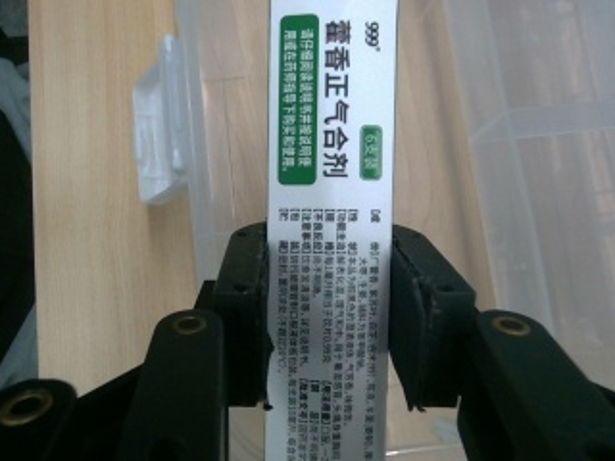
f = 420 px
Now determine: point (175,45) or point (325,244), which is farther from the camera?
(A) point (325,244)
(B) point (175,45)
-> B
point (164,339) or point (202,131) nearer to camera
(A) point (164,339)
(B) point (202,131)
-> A
closest to cam between point (492,302) and point (494,344)?
(A) point (492,302)
(B) point (494,344)
-> B
What is the depth value of point (585,77)?
(A) 29 centimeters
(B) 55 centimeters
(C) 16 centimeters
(D) 102 centimeters
-> A
how far is it point (164,339) to point (585,77)
(A) 16 centimeters
(B) 34 centimeters
-> B
